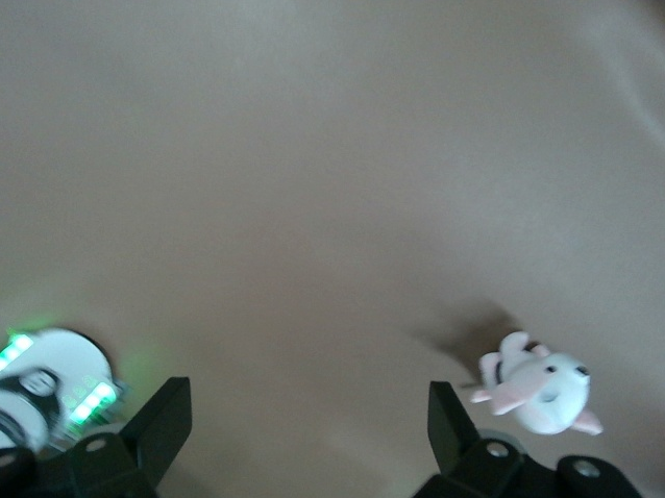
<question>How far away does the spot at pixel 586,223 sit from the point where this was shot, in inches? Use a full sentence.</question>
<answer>Measured from the camera, the spot at pixel 586,223 is 23.4 in away.</answer>
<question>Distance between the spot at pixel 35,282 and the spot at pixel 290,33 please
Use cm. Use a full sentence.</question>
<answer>The straight-line distance between the spot at pixel 35,282 and the spot at pixel 290,33 is 55.2 cm.</answer>
